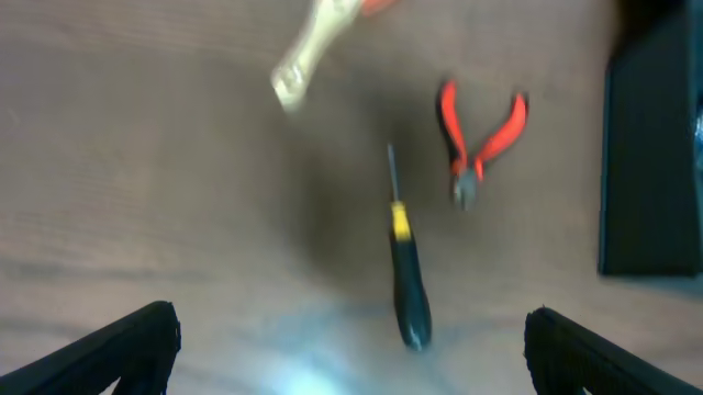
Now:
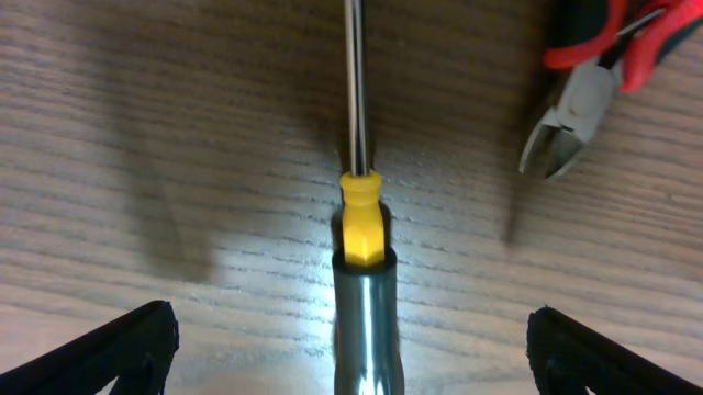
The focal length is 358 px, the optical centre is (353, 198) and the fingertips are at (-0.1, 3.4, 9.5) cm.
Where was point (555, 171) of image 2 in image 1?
[465, 208]
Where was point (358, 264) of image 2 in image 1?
[401, 240]
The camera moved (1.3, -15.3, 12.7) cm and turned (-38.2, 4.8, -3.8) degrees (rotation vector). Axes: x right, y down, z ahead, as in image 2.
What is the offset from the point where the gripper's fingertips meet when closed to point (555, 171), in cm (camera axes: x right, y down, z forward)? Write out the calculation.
Match in image 1: (465, 208)
Lens distortion: small
Without the rotation = (465, 208) rotated by (38.2, -4.8, 3.8) degrees = (462, -55)
Parallax in y = -55 - 171 = -226 px
Pixels from centre = -55 - 198 = -253 px
Depth = (focal length * move down - pixels from centre * move ahead) / parallax = (358 * (-15.3) - (-253) * 12.7) / (-226) = (-5477.4 - (-3213.1)) / (-226) = -2264.3 / (-226) = 10.0 cm
Right of the camera = (x - centre x) * depth / focal length = (555 - 353) * 10.0 / 358 = 5.6 cm
Down from the camera = (y - centre y) * depth / focal length = (171 - 198) * 10.0 / 358 = -0.8 cm
From the fingertips = (right, down, depth) - fingertips = (5.6, -0.8, 10.0) - (-0.1, 3.4, 9.5) = (5.7, -4.2, 0.5) cm
Between the fingers? no
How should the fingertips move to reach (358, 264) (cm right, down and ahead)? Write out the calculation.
Match in image 1: (401, 240)
Lens distortion: small
Without the rotation = (401, 240) rotated by (38.2, -4.8, 3.8) degrees = (381, -18)
Parallax in y = -18 - 264 = -282 px
Pixels from centre = -18 - 198 = -216 px
Depth = (focal length * move down - pixels from centre * move ahead) / parallax = (358 * (-15.3) - (-216) * 12.7) / (-282) = (-5477.4 - (-2743.2)) / (-282) = -2734.2 / (-282) = 9.7 cm
Right of the camera = (x - centre x) * depth / focal length = (358 - 353) * 9.7 / 358 = 0.1 cm
Down from the camera = (y - centre y) * depth / focal length = (264 - 198) * 9.7 / 358 = 1.8 cm
From the fingertips = (right, down, depth) - fingertips = (0.1, 1.8, 9.7) - (-0.1, 3.4, 9.5) = (0.2, -1.6, 0.2) cm
Between the fingers? maybe
